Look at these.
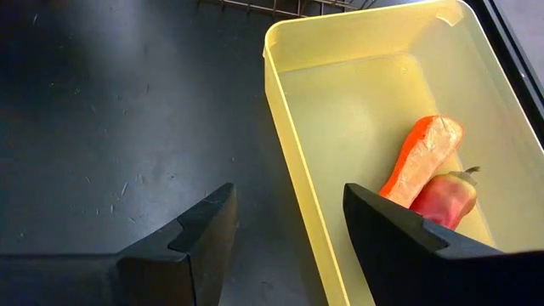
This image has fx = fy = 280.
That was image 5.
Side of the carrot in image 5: right.
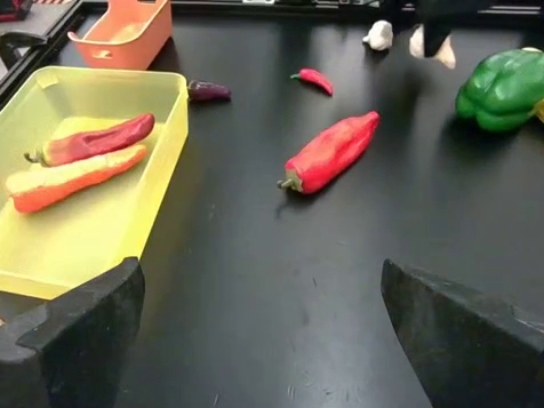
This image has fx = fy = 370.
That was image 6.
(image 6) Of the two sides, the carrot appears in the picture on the left.
